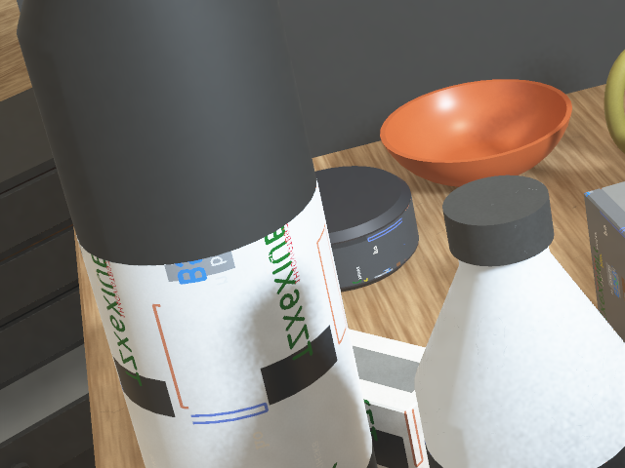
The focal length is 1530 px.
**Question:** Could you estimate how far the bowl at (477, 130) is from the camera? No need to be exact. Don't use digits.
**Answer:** ninety-one centimetres

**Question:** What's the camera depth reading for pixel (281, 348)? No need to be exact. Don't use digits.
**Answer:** fifty-three centimetres

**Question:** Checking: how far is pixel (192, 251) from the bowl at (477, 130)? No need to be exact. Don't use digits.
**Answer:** forty-three centimetres

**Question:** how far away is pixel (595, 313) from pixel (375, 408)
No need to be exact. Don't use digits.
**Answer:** twenty centimetres

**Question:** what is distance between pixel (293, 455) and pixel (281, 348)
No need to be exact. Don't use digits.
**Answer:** four centimetres

